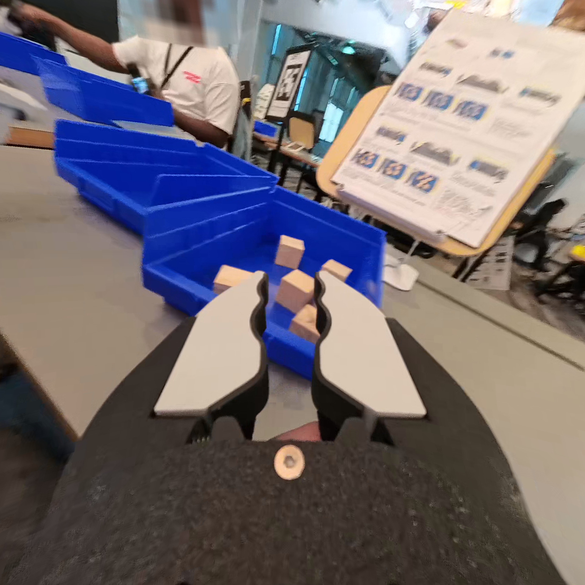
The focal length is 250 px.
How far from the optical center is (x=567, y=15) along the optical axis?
3.218 m

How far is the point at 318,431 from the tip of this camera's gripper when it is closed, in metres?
0.140

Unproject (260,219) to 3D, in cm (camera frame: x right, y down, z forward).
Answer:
(-5.5, -12.6, 42.3)

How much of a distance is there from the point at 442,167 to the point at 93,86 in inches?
35.32

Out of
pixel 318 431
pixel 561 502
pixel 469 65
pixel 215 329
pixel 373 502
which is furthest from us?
pixel 469 65

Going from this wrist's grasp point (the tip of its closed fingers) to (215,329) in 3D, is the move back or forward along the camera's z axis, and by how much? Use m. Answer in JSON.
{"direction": "back", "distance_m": 0.056}

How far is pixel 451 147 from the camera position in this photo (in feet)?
1.406

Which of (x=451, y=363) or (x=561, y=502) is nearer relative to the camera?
(x=561, y=502)

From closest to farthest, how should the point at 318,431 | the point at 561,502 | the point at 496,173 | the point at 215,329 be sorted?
the point at 215,329, the point at 318,431, the point at 561,502, the point at 496,173

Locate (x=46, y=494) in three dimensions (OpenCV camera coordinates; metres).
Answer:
(-0.176, 0.144, 0.175)

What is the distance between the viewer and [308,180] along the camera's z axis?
2.973m

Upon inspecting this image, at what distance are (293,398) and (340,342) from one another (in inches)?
6.48

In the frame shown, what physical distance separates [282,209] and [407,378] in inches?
16.63

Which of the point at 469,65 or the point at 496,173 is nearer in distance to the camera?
the point at 496,173

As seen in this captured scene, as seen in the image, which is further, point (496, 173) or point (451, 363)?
point (496, 173)

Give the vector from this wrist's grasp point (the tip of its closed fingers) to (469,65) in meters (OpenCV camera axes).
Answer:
(0.323, -0.405, 0.303)

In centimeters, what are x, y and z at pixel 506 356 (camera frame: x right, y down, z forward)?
(36.1, 10.9, 41.4)

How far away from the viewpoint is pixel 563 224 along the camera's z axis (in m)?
4.626

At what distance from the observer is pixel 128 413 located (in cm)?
6.1

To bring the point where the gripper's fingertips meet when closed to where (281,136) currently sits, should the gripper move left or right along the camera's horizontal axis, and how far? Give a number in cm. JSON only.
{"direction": "left", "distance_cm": 5.8}

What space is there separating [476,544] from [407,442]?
1.8 centimetres

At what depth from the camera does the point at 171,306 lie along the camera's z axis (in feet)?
0.884

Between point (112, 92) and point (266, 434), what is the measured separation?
98.5cm

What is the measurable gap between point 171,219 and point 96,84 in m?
0.770

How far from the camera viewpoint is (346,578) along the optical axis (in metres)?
0.036

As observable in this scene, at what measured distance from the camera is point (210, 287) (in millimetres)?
312

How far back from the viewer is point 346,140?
1.614 feet
